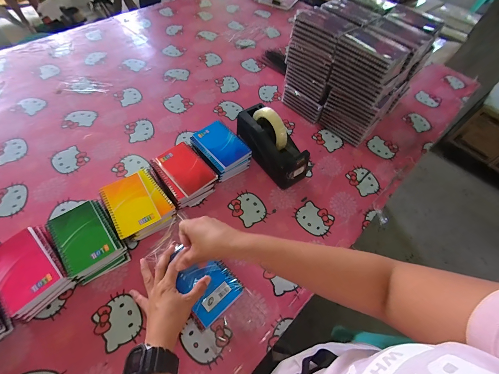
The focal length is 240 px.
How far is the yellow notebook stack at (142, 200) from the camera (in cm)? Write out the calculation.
Opposite edges: (116, 230), (173, 204)
True size ≈ 13.4 cm
Apparent size = sqrt((173 - 116)^2 + (230 - 204)^2) = 63 px
Depth = focal length * true size / apparent size = 240 * 13.4 / 63 = 51.0 cm
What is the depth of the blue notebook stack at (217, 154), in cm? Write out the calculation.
Opposite edges: (204, 127), (240, 172)
True size ≈ 14.3 cm
Apparent size = sqrt((240 - 204)^2 + (172 - 127)^2) = 58 px
Depth = focal length * true size / apparent size = 240 * 14.3 / 58 = 59.2 cm
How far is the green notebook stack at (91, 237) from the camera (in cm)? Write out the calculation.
Opposite edges: (69, 210), (103, 273)
True size ≈ 13.9 cm
Apparent size = sqrt((103 - 69)^2 + (273 - 210)^2) = 72 px
Depth = focal length * true size / apparent size = 240 * 13.9 / 72 = 46.3 cm
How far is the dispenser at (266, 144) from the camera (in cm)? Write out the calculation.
Opposite edges: (244, 109), (301, 179)
True size ≈ 21.7 cm
Apparent size = sqrt((301 - 244)^2 + (179 - 109)^2) = 90 px
Depth = focal length * true size / apparent size = 240 * 21.7 / 90 = 57.9 cm
